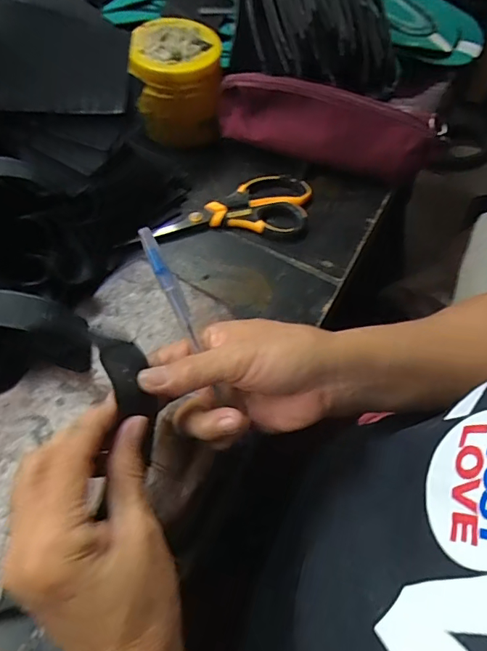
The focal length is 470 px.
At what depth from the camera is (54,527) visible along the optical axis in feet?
0.65

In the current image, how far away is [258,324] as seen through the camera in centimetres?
29.4

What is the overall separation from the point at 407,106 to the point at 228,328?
0.46 metres

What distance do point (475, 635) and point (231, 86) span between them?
1.505 ft

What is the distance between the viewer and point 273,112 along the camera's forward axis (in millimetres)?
465

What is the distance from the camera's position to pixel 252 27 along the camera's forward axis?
524mm

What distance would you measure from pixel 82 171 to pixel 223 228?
142mm

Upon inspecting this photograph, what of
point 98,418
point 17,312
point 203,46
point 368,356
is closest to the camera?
point 98,418

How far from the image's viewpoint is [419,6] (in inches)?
26.44

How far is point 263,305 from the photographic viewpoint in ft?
1.38

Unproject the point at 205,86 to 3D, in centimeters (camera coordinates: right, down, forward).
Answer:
(-3.7, -23.3, 45.5)

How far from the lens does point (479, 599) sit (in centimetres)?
18.8

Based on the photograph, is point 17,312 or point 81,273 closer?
point 17,312

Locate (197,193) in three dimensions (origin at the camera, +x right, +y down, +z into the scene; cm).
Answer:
(-4.8, -13.9, 49.3)

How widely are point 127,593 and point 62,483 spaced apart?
0.06 m

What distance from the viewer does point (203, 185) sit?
49.9 centimetres

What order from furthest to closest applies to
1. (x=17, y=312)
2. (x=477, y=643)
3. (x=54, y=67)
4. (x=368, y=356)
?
(x=54, y=67) > (x=17, y=312) > (x=368, y=356) > (x=477, y=643)

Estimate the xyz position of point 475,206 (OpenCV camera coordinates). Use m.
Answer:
(0.384, -0.196, 0.781)

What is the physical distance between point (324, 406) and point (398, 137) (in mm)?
308

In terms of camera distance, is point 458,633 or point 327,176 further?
point 327,176

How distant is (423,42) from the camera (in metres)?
0.62

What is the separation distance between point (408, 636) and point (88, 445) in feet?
0.53

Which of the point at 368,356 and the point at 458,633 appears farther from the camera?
the point at 368,356
